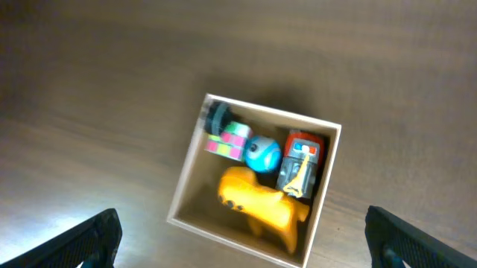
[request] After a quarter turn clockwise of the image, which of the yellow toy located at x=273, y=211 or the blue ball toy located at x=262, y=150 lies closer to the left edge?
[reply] The yellow toy.
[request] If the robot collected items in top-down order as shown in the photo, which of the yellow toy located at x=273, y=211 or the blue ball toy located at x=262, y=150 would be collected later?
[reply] The yellow toy.
